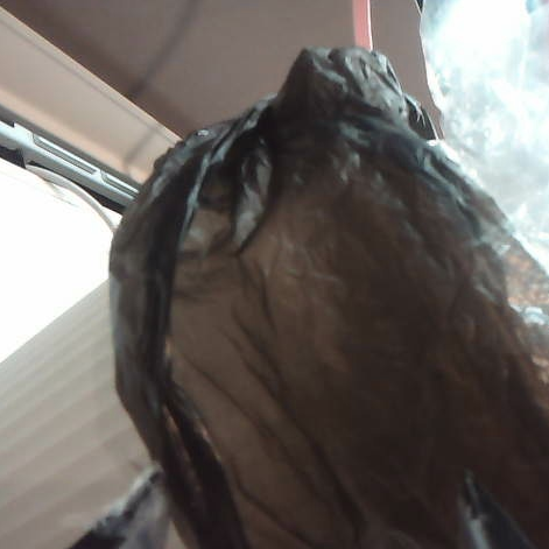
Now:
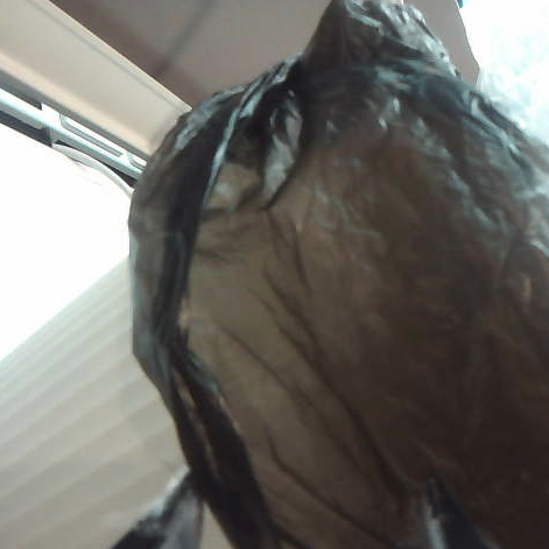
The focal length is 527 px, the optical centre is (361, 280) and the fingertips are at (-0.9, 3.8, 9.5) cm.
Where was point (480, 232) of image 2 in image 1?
[431, 278]
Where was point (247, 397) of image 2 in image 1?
[215, 429]
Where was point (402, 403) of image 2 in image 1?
[359, 435]
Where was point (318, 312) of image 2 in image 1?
[283, 351]
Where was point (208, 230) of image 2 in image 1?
[181, 272]
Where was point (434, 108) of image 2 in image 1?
[391, 164]
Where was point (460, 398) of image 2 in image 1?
[413, 429]
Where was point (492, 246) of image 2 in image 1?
[441, 291]
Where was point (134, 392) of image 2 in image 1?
[109, 419]
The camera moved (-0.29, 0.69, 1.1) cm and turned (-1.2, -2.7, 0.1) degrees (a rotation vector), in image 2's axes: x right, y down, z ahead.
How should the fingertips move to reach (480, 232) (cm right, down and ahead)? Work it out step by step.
In image 1: (431, 278)
Lens distortion: small
Without the rotation = (431, 278) rotated by (1.2, 2.7, -0.1) degrees = (456, 267)
Shift in y = 267 - 232 = 35 px
Pixels from centre = 267 - 280 = -13 px
Depth = (focal length · move down - pixels from centre · move ahead) / shift = (527 · 0.69 - (-13) · 1.1) / 35 = (363.63 - (-14.3)) / 35 = 377.93 / 35 = 10.8 cm
Right of the camera = (x - centre x) · depth / focal length = (480 - 361) · 10.8 / 527 = 2.4 cm
Down from the camera = (y - centre y) · depth / focal length = (232 - 280) · 10.8 / 527 = -1.0 cm
Offset = (right, down, depth) - fingertips = (2.4, -1.0, 10.8) - (-0.9, 3.8, 9.5) = (3.3, -4.8, 1.3) cm
If I closed now, would that point be between the fingertips? no
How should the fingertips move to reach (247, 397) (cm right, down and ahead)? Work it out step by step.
In image 1: (215, 429)
Lens distortion: small
Without the rotation = (215, 429) rotated by (1.2, 2.7, -0.1) degrees = (242, 416)
Shift in y = 416 - 397 = 19 px
Pixels from centre = 416 - 280 = 136 px
Depth = (focal length · move down - pixels from centre · move ahead) / shift = (527 · 0.69 - 136 · 1.1) / 19 = (363.63 - 149.6) / 19 = 214.03 / 19 = 11.3 cm
Right of the camera = (x - centre x) · depth / focal length = (247 - 361) · 11.3 / 527 = -2.4 cm
Down from the camera = (y - centre y) · depth / focal length = (397 - 280) · 11.3 / 527 = 2.5 cm
Offset = (right, down, depth) - fingertips = (-2.4, 2.5, 11.3) - (-0.9, 3.8, 9.5) = (-1.5, -1.3, 1.8) cm
If I closed now, would that point be between the fingertips? no
